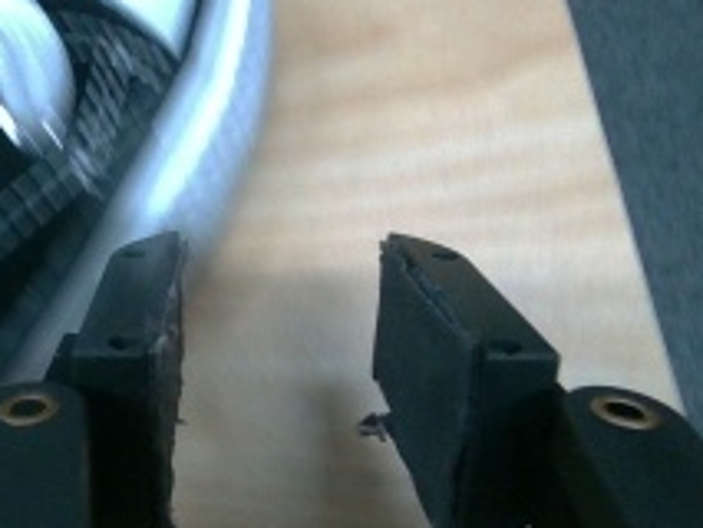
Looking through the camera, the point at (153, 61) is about 11.1 centimetres away.
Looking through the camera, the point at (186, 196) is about 11.5 centimetres away.
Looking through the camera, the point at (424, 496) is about 8.5 centimetres away.
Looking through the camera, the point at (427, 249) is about 9.7 centimetres away.
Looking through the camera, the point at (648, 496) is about 6.3 centimetres away.
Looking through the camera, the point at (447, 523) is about 8.0 centimetres away.
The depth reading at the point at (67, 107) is 9.9 centimetres.
